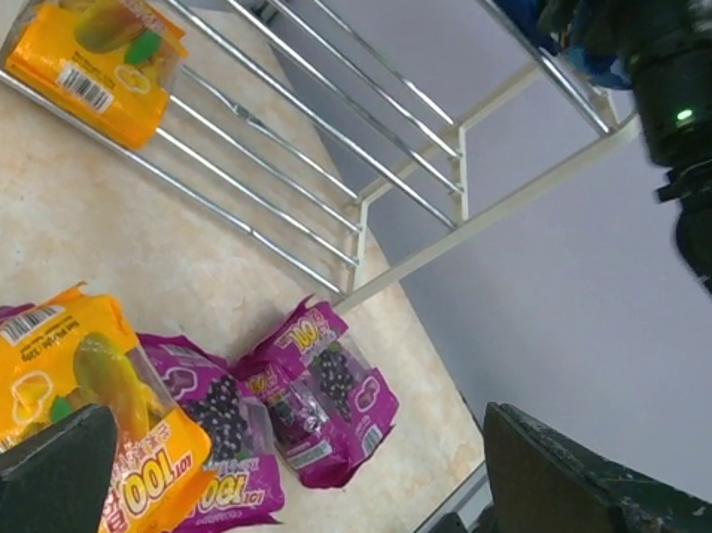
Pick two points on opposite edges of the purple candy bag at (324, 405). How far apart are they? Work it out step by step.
Actual size ≈ 15.1 cm
Edges: (272, 332), (364, 460)
Size in the image = √((364 − 272)² + (460 − 332)²) = 158 px
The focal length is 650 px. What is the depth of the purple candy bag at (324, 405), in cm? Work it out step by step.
Distance from the camera = focal length × actual size / size in the image = 650 × 15.1 / 158 = 62.1 cm
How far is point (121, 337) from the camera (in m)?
0.424
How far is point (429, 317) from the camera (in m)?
0.949
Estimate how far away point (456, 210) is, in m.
0.665
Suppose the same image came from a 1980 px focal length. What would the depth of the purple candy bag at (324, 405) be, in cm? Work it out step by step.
Distance from the camera = focal length × actual size / size in the image = 1980 × 15.1 / 158 = 189.2 cm
